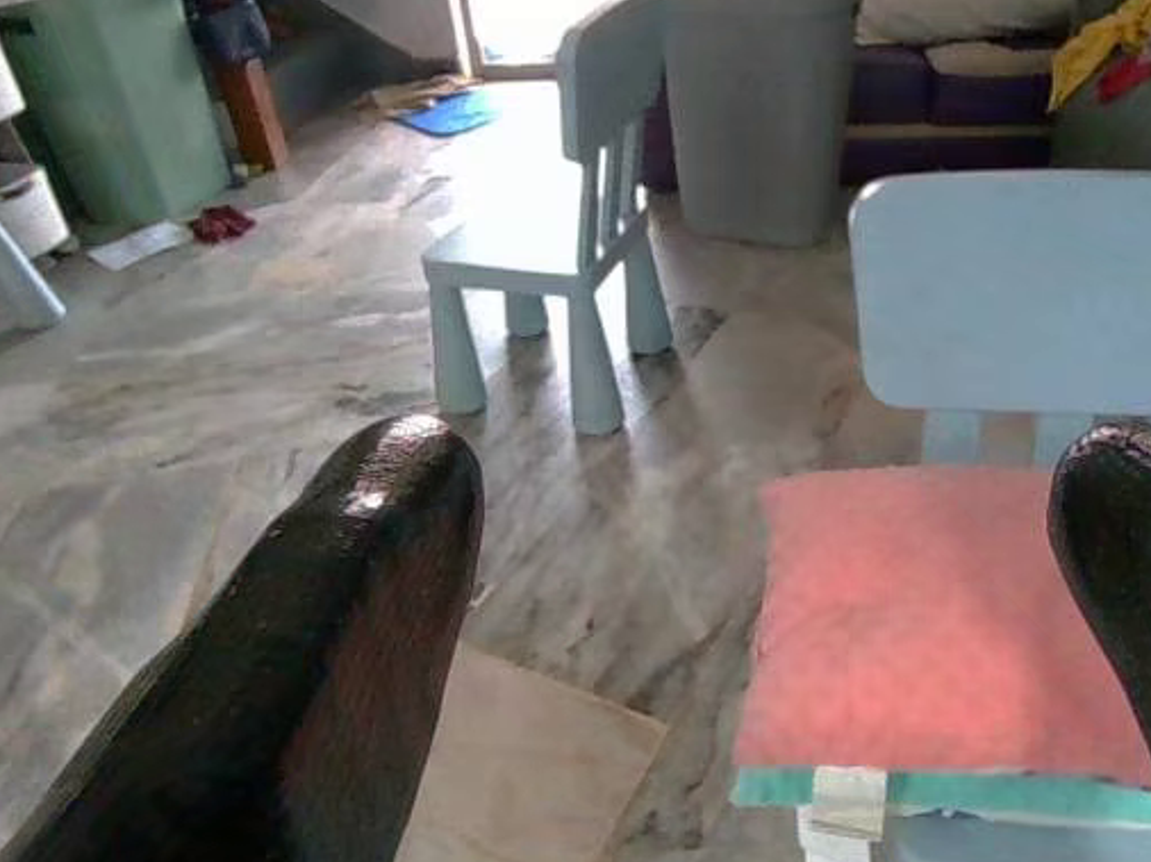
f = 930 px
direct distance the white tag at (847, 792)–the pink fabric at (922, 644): 11 centimeters
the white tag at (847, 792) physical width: 5 centimeters
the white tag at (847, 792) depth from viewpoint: 59 centimeters
